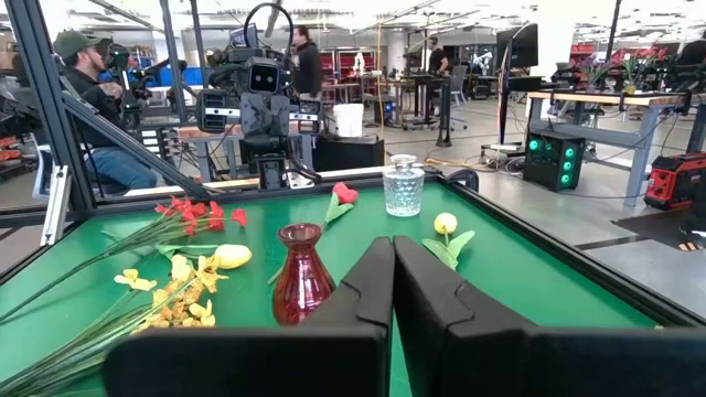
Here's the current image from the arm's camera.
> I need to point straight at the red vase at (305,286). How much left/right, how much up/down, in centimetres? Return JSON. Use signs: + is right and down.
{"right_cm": -5, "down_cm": 14}
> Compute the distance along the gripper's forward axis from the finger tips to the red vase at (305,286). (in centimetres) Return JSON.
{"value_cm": 19}
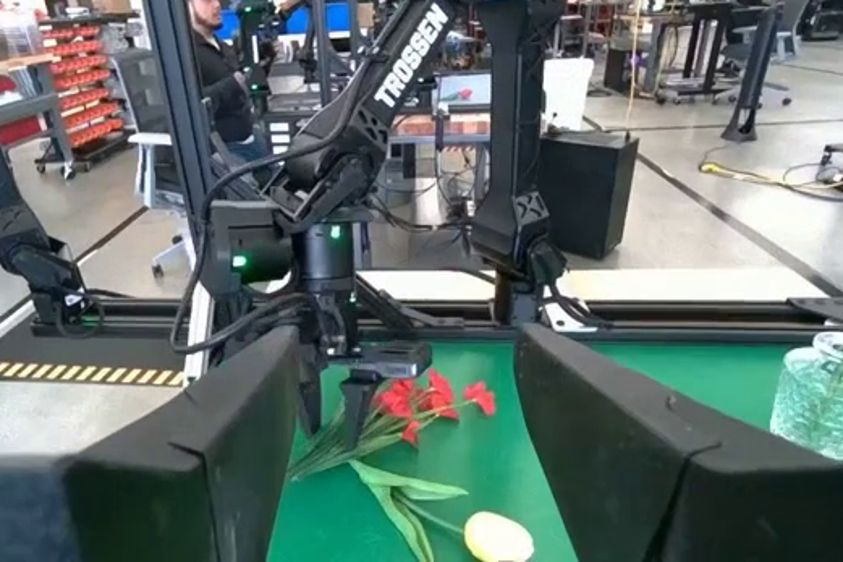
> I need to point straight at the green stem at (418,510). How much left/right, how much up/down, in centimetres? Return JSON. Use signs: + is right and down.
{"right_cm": 4, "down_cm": 28}
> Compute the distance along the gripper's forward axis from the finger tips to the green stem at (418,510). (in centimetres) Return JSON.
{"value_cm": 23}
